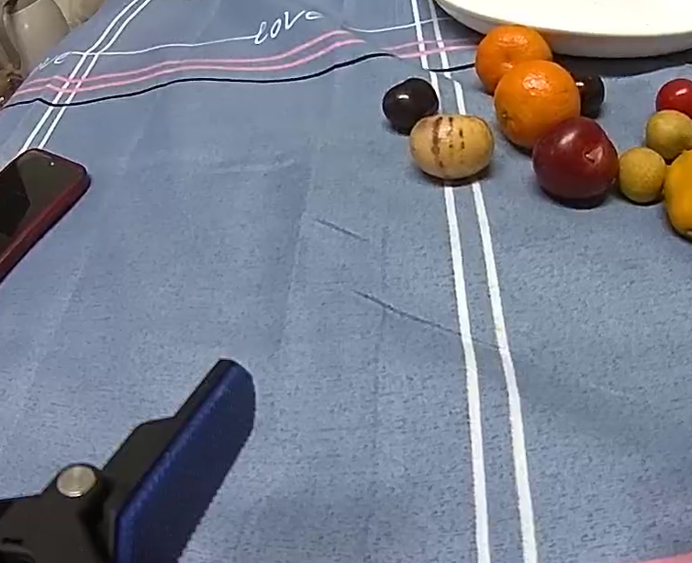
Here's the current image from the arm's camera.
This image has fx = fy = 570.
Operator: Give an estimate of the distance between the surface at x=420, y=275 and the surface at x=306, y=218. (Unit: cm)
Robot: Close to 6.7 cm.
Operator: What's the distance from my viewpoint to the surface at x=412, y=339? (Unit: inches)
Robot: 8.2 in, roughly.
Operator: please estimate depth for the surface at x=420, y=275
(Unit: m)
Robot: Looks like 0.229 m.
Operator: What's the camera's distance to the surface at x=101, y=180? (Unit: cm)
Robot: 33.1 cm or so.
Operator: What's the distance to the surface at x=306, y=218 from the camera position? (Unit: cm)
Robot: About 26.5 cm.
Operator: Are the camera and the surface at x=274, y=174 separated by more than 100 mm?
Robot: yes
